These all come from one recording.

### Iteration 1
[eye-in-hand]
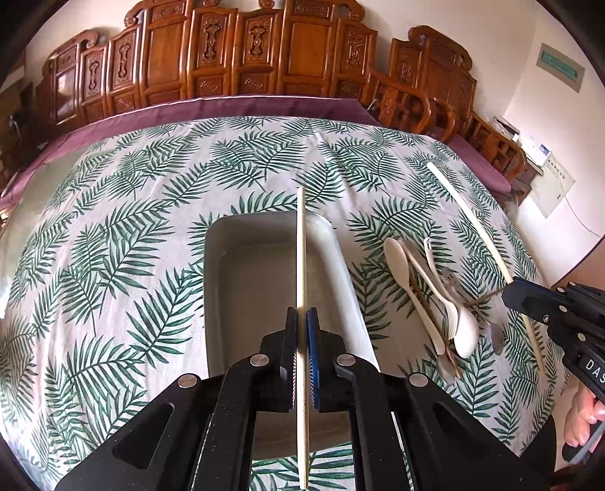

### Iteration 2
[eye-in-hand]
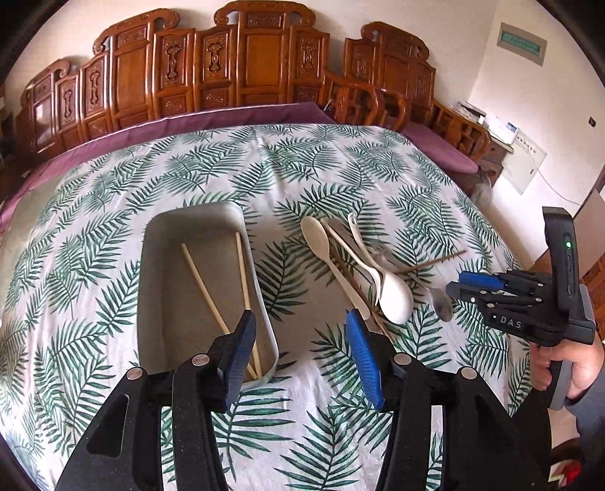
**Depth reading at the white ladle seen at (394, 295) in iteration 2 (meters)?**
Approximately 0.253 meters.

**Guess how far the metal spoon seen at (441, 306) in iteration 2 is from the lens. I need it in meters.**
It's about 0.270 meters away.

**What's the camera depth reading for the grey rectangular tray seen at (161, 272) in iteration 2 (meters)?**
Approximately 0.249 meters.

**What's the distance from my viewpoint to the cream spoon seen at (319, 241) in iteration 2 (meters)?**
Looks like 0.304 meters.

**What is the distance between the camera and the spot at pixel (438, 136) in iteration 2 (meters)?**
I'd estimate 1.102 meters.

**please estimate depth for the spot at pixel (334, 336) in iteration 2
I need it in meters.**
0.238 meters or so.

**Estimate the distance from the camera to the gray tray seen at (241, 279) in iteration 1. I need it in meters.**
Estimated at 0.235 meters.

